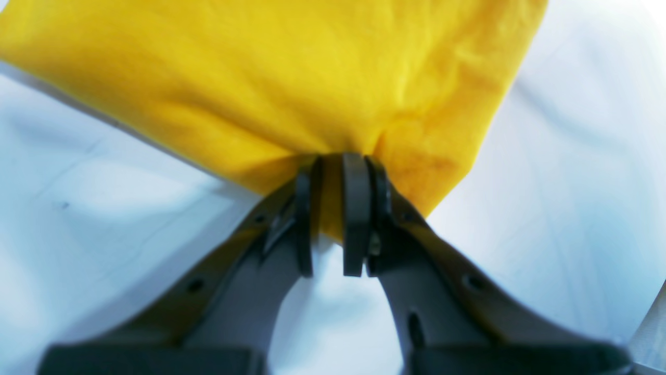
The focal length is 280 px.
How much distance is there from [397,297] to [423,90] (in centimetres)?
8.9

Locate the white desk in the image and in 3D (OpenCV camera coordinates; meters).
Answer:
(103, 209), at (-0.084, 0.007, 0.100)

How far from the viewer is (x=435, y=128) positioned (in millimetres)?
128

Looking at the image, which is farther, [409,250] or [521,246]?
[521,246]

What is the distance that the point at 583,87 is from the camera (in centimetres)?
15.6

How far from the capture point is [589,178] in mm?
156

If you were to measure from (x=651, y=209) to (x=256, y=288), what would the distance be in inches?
9.12

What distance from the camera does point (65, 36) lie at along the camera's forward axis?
88 mm

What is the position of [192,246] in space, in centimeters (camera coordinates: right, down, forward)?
(-5.5, 2.1, 10.6)

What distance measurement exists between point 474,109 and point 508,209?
0.056 m

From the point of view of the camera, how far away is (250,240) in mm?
73

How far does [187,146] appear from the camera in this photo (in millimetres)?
104

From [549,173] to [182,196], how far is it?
0.178 m

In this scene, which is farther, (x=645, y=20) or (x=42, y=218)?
(x=645, y=20)

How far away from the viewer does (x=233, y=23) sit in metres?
0.102

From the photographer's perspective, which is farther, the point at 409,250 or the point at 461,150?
the point at 461,150

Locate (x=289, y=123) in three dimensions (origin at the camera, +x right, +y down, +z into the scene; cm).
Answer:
(-1.9, -2.6, 11.2)

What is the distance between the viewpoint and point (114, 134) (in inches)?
3.95
